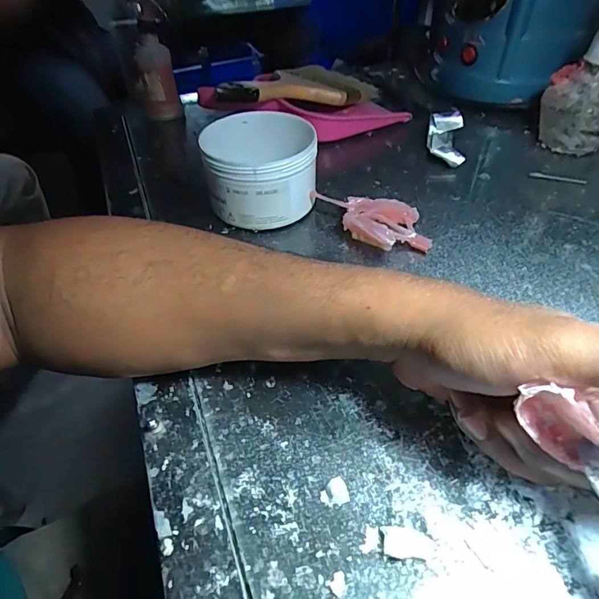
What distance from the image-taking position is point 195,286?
0.733 ft

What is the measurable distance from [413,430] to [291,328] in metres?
0.09

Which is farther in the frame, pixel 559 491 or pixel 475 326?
pixel 559 491

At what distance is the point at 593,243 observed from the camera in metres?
0.34

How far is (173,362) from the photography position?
24.4 cm

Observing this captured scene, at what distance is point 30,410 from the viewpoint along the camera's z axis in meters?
1.18

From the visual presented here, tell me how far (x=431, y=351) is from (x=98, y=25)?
1.59 m

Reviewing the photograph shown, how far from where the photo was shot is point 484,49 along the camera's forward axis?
0.48 meters

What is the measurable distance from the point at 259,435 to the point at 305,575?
69 mm

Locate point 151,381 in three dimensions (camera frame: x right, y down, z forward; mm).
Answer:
(-87, 48, 263)

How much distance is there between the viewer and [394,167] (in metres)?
0.43

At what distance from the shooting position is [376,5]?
33.99 inches

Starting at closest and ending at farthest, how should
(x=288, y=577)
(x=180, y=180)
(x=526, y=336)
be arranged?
(x=526, y=336) → (x=288, y=577) → (x=180, y=180)

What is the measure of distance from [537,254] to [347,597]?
0.27 metres

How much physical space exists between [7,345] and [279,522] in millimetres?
173

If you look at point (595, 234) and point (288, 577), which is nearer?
point (288, 577)

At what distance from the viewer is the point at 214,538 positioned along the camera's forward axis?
0.669 feet

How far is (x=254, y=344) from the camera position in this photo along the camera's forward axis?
0.23 m

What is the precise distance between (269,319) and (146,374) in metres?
0.09

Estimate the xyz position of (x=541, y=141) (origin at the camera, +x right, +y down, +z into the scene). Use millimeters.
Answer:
(245, -160, 454)

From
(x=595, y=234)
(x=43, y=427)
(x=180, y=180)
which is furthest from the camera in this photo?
(x=43, y=427)

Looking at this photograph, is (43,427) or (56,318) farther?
(43,427)

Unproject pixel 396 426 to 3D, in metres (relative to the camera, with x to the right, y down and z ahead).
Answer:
(0.052, 0.067, 0.239)
